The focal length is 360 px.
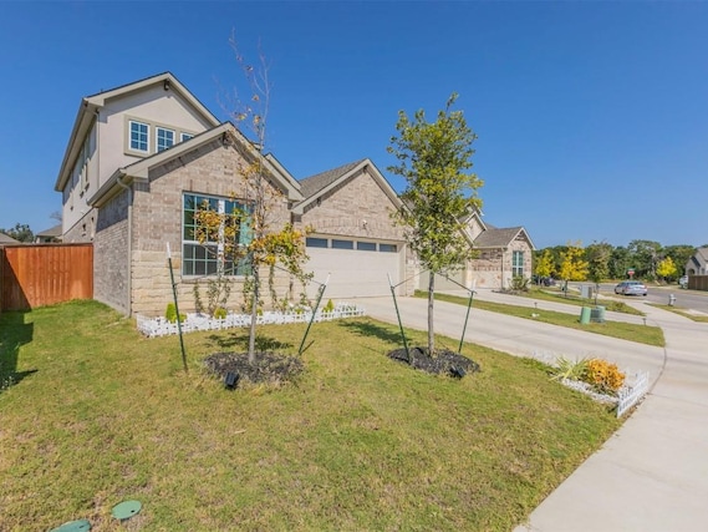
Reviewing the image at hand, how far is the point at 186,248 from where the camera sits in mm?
9813

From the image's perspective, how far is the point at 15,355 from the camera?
610 centimetres

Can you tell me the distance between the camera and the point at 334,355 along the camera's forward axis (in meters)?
6.84

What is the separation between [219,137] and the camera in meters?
10.2

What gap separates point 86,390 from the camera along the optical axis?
184 inches

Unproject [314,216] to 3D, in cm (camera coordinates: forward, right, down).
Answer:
(1450, -164, -203)

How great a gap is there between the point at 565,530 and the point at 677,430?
320 cm

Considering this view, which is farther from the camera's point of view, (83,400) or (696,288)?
(696,288)

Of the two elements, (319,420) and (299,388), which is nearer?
(319,420)

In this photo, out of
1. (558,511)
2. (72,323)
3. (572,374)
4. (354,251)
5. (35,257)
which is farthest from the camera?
(354,251)

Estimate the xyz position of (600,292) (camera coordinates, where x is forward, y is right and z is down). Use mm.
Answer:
(35021, 23339, 2477)

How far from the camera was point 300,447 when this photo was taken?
11.9 feet

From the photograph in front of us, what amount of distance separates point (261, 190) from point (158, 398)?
332 centimetres

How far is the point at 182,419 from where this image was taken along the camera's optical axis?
158 inches

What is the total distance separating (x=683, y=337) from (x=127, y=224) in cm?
1682

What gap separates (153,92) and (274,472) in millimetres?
15700

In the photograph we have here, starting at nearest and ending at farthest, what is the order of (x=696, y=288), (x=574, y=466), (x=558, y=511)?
(x=558, y=511), (x=574, y=466), (x=696, y=288)

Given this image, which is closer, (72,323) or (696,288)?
(72,323)

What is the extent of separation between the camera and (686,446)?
437 centimetres

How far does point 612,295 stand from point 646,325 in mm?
20874

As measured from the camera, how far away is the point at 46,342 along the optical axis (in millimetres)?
7090

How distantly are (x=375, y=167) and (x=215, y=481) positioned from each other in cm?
1519

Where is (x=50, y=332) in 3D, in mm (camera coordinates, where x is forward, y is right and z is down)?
(7973, -7044, 1528)
